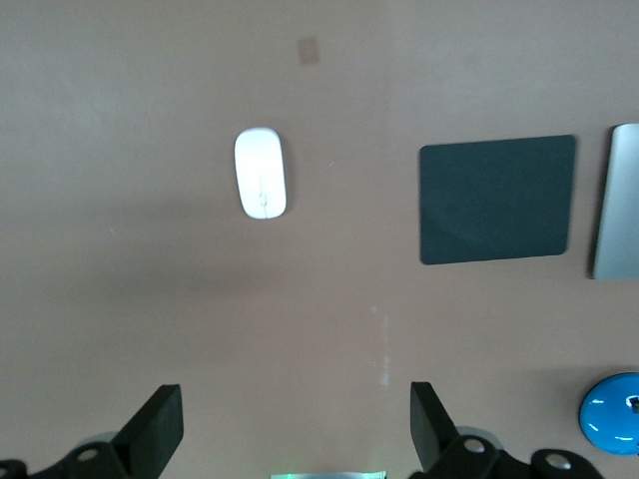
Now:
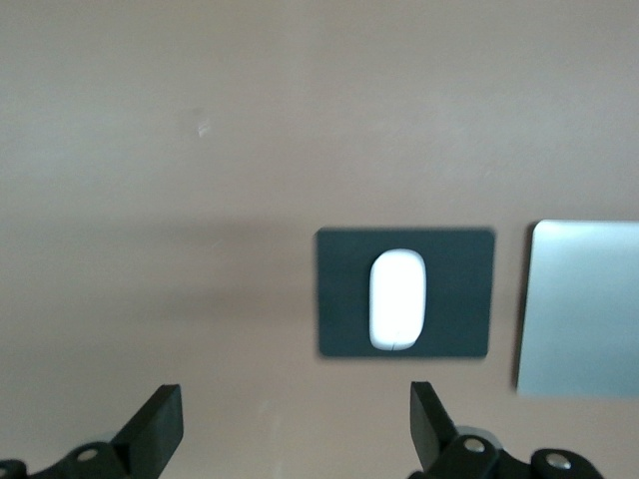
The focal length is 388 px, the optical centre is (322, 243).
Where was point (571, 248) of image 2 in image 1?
out of view
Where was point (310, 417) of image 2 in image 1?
[412, 318]
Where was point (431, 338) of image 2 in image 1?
[516, 240]
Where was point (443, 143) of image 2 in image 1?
[535, 57]
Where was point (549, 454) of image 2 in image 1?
on the gripper
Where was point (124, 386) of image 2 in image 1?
[247, 304]
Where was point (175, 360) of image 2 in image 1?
[292, 277]
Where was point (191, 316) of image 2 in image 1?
[306, 236]
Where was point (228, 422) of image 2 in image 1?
[340, 328]
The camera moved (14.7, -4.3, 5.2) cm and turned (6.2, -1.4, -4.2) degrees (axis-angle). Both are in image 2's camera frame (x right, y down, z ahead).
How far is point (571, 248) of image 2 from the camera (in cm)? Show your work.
Same point in image 1: out of view, so can't triangulate
Depth: about 43.2 cm
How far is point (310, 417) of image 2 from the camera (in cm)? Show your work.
Same point in image 1: (412, 318)
Lens distortion: small
Corrected for the turn = (412, 318) rotated by (-6.2, 1.4, 4.2) degrees = (417, 370)
Parallax in x = 417 - 310 = 107 px
Pixels from centre = 417 - 322 = 95 px
Depth = (focal length * move right - pixels from centre * move ahead) / parallax = (388 * 14.7 - 95 * 5.2) / 107 = (5703.6 - 494) / 107 = 5209.6 / 107 = 48.7 cm
